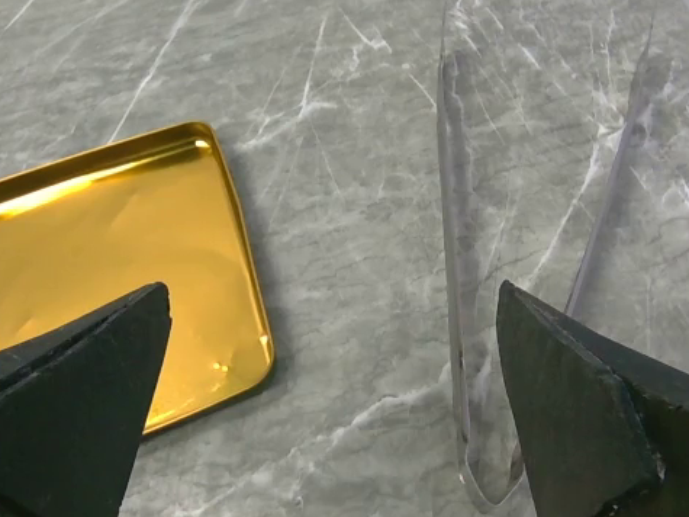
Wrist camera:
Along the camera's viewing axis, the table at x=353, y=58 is 37 centimetres out.
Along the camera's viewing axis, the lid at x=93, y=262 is 30 centimetres out.
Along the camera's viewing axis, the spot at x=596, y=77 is 34 centimetres out.
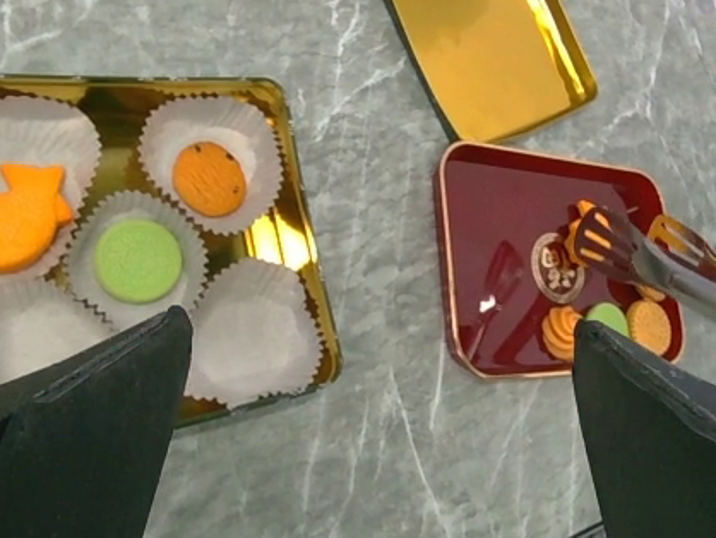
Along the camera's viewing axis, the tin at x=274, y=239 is 38 centimetres out.
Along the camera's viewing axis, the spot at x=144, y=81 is 34 centimetres out.
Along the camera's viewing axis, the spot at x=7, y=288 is 32 centimetres out.
